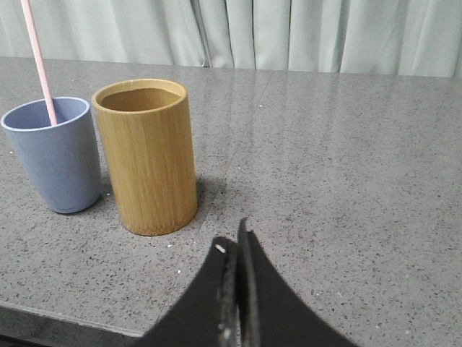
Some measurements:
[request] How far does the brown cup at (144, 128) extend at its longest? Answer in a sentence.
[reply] The longest measurement of the brown cup at (144, 128) is around 15 centimeters.
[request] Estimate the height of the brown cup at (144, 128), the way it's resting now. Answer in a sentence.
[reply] The brown cup at (144, 128) rises 13 centimeters from the work surface.
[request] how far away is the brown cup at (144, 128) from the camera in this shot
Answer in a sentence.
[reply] Measured from the camera, the brown cup at (144, 128) is 29 centimeters away.
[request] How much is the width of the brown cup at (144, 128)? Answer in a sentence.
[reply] The estimated width of the brown cup at (144, 128) is 8 centimeters.
